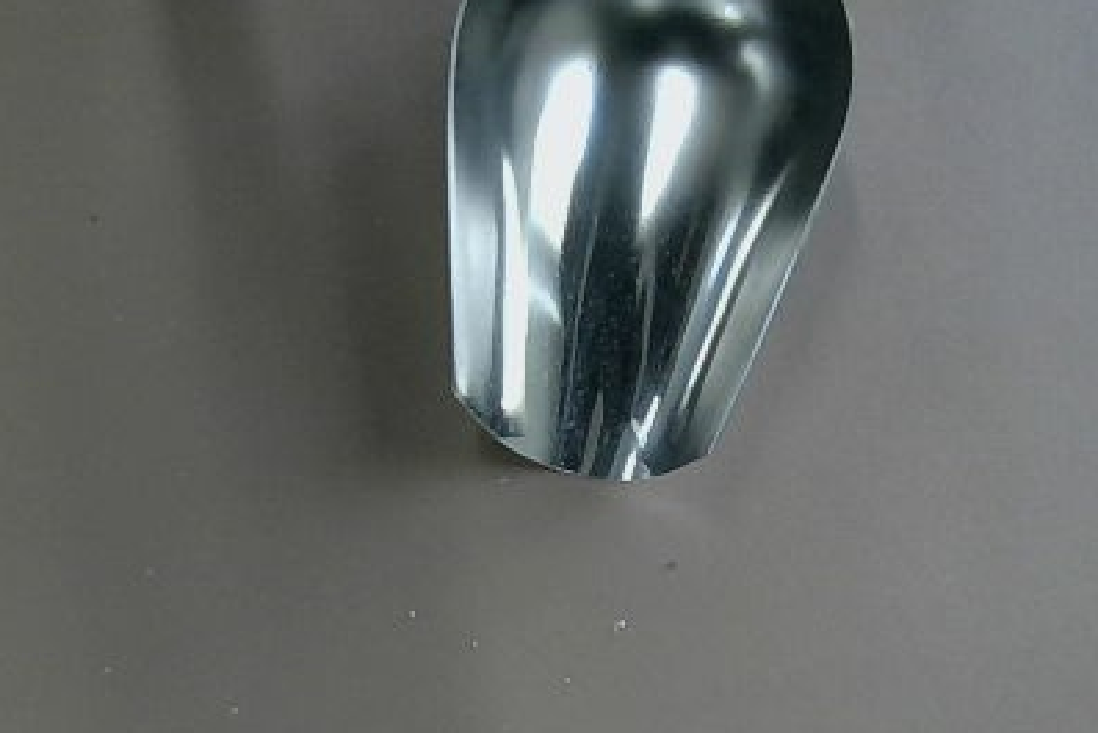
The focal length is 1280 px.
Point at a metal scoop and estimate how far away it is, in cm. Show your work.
Pixel: (637, 161)
Endpoints: (449, 168), (831, 168)
Apparent size = 831 - 449 = 382 px
Actual size ~ 9.4 cm
Depth = focal length * actual size / apparent size = 1280 * 9.4 / 382 = 31.5 cm
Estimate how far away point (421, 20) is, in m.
0.349
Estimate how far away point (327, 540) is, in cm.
34.7
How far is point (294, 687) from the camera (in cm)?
34.6
